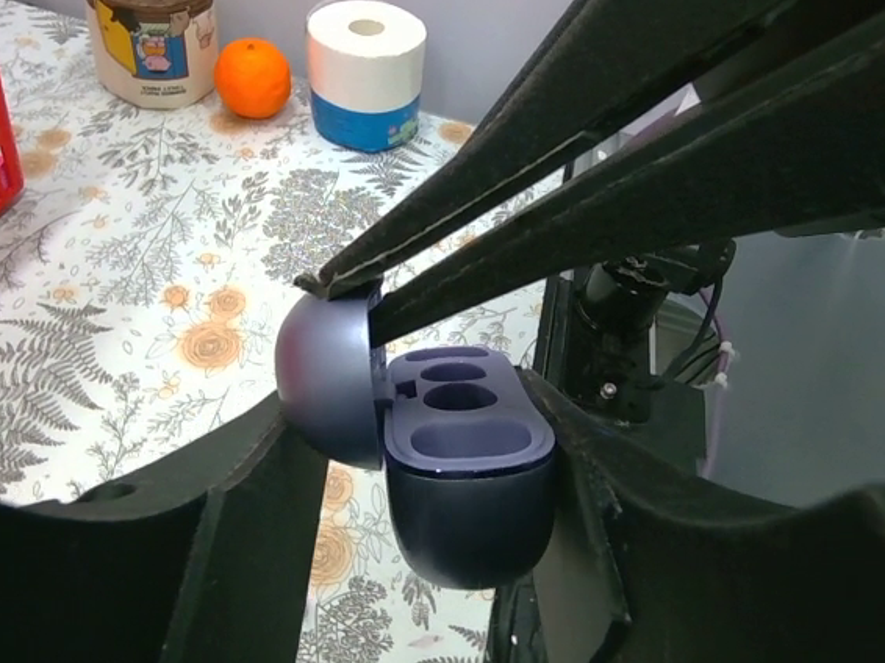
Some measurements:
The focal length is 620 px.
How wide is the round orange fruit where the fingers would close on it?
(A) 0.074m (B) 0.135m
(A) 0.074m
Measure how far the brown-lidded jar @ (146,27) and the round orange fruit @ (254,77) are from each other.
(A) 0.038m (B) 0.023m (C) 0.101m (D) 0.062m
(C) 0.101m
